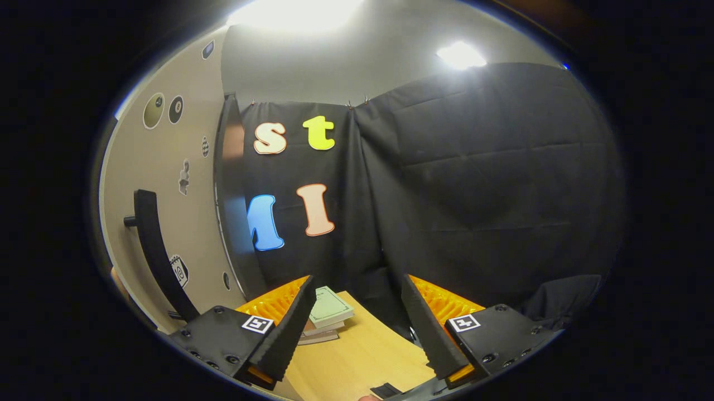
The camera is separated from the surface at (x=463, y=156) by 23.1 inches.
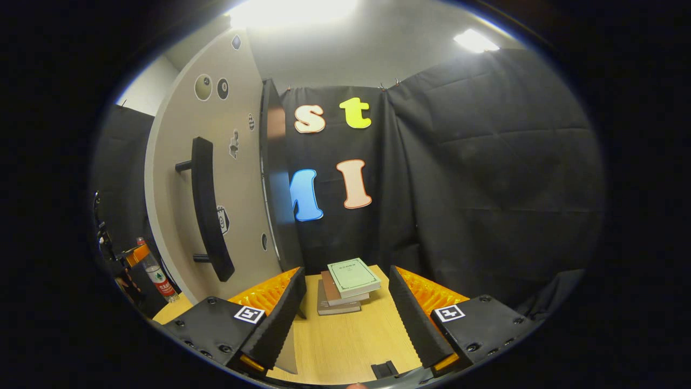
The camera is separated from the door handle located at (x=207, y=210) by 4.2 inches.
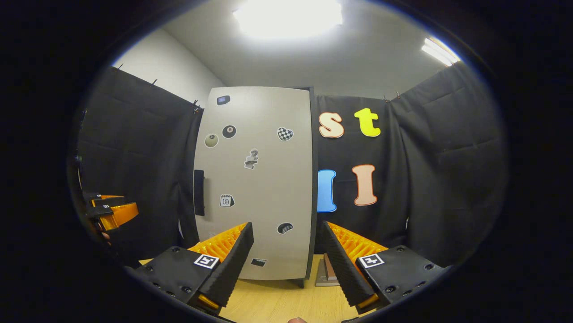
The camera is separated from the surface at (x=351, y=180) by 31.0 inches.
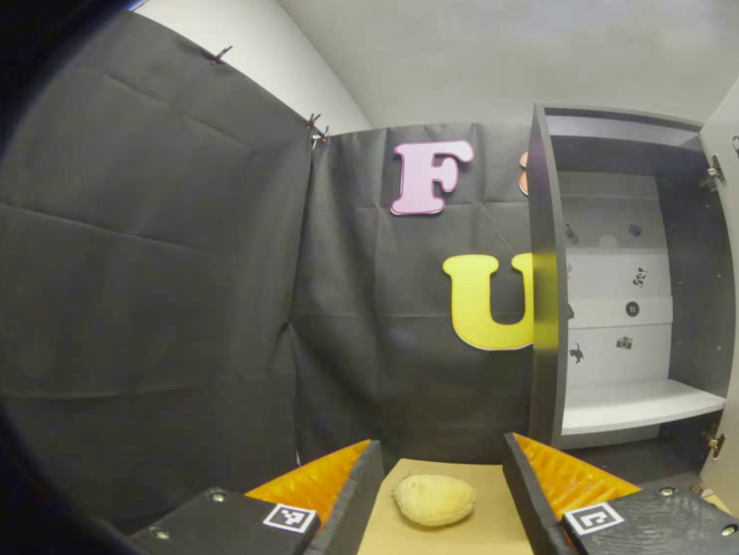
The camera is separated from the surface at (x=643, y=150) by 17.0 inches.
